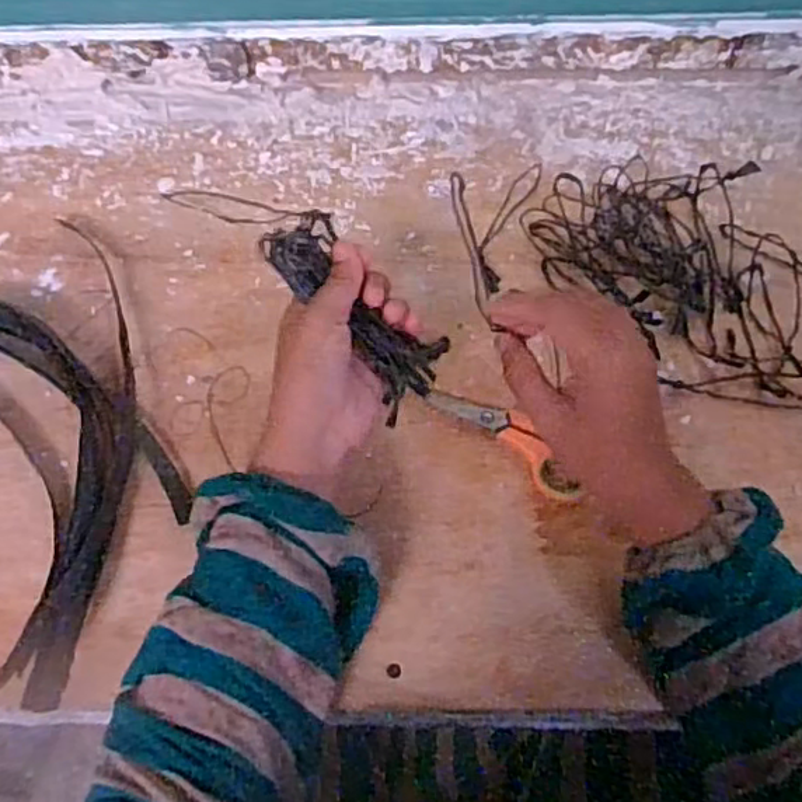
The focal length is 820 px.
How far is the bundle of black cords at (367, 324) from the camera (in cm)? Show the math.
Edge pixels: (298, 221), (427, 394)
Actual size ≈ 12.3 cm
Size in pixels = √((427 − 298)² + (394 − 221)²) = 216 px
Depth = focal length × actual size / size in pixels = 820 × 12.3 / 216 = 46.7 cm
